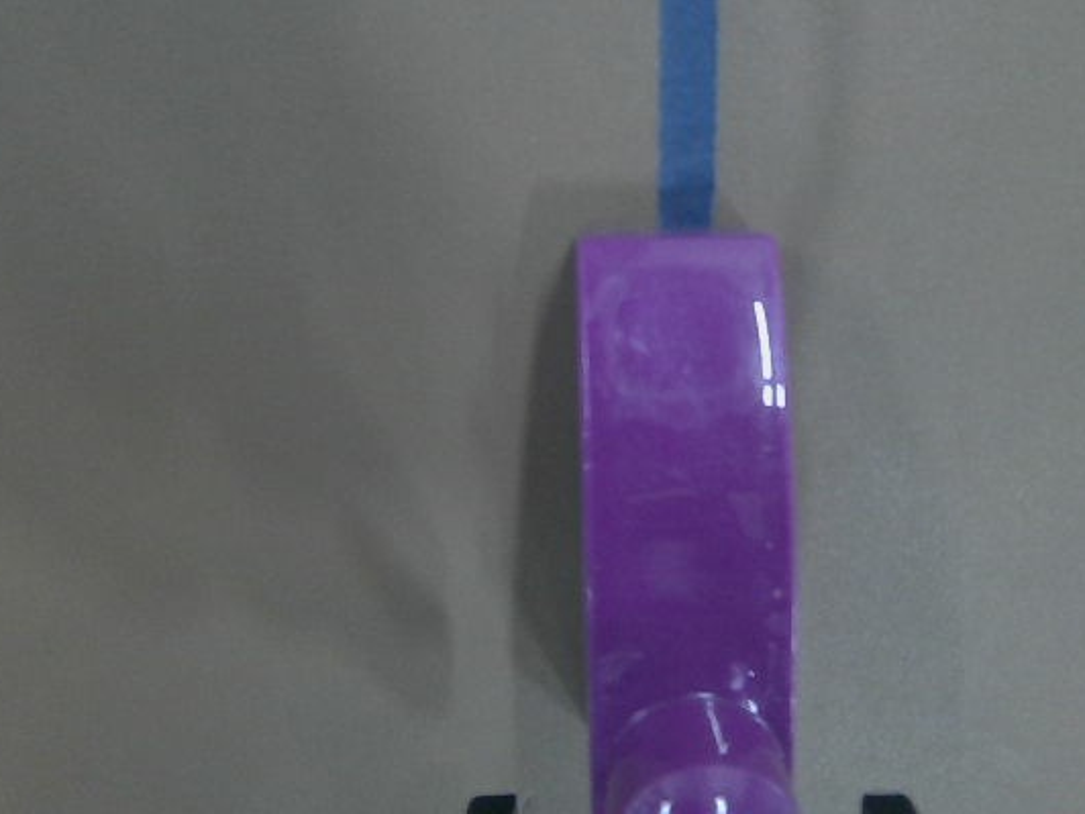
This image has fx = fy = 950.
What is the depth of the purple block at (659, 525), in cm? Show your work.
Real size ~ 3.1 cm
Edge pixels: (586, 527), (792, 522)
Size in the image = sqrt((792 - 586)**2 + (527 - 522)**2) = 206 px
Distance = focal length * real size / size in the image = 950 * 3.1 / 206 = 14.3 cm
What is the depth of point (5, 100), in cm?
15.4
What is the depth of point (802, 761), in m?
0.182
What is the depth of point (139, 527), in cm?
16.8
